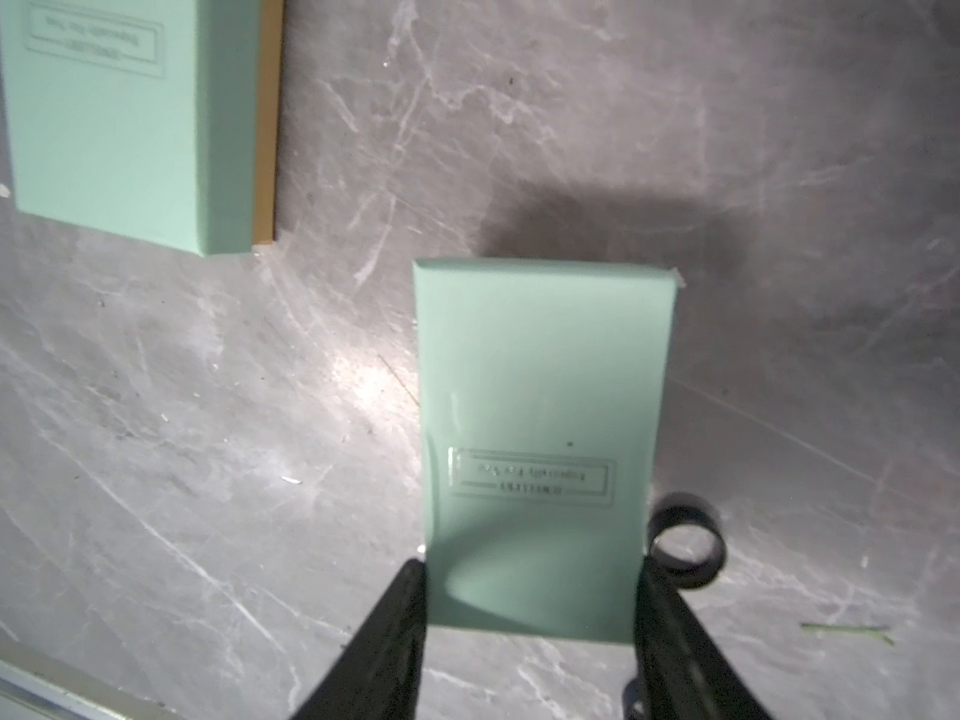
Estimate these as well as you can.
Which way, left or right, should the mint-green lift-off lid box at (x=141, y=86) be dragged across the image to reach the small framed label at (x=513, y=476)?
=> right
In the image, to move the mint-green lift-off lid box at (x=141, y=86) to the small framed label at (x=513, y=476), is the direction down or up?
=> down
